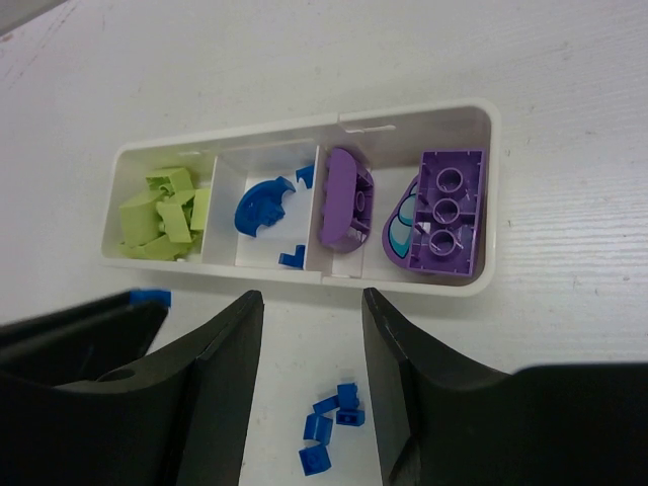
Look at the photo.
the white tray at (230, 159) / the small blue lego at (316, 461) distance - 21.9 cm
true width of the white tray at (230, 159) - 9.8 cm
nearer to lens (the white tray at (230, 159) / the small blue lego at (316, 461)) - the small blue lego
